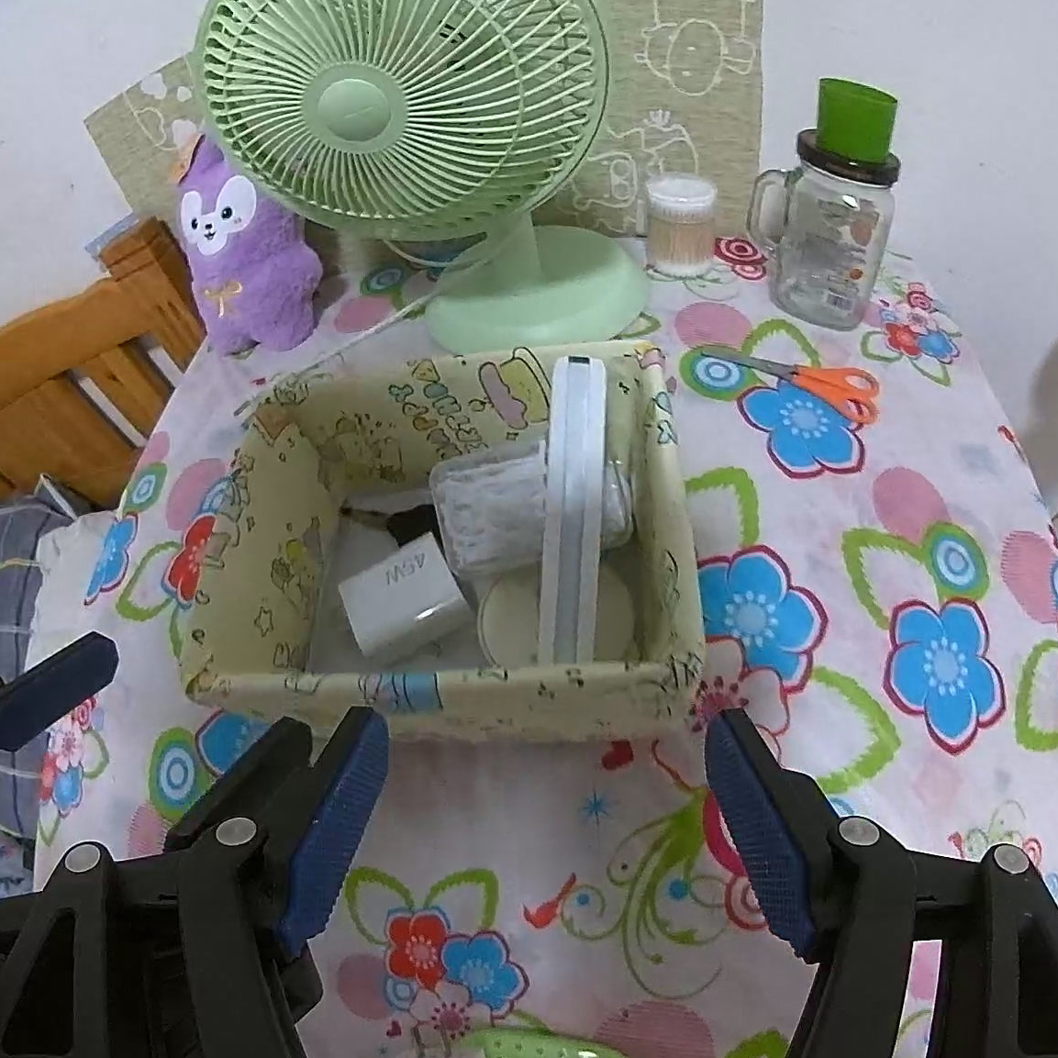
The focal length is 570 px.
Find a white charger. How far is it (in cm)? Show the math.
Location: (404, 595)
Edges: (381, 561), (423, 646)
Size in the image = √((423 − 381)² + (646 − 561)²) = 95 px
Physical size ≈ 4.7 cm
Depth = focal length × physical size ÷ size in the image = 570 × 4.7 ÷ 95 = 28.2 cm
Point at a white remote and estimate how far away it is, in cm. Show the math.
Location: (573, 503)
Edges: (544, 509), (603, 512)
Size in the image = √((603 − 544)² + (512 − 509)²) = 59 px
Physical size ≈ 2.1 cm
Depth = focal length × physical size ÷ size in the image = 570 × 2.1 ÷ 59 = 20.3 cm
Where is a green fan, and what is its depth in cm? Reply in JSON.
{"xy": [404, 99], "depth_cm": 17.4}
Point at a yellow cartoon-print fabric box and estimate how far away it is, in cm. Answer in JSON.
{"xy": [674, 495], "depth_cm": 19.5}
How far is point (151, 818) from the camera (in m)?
0.257
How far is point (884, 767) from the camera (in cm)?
22.3
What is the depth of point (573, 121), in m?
0.200
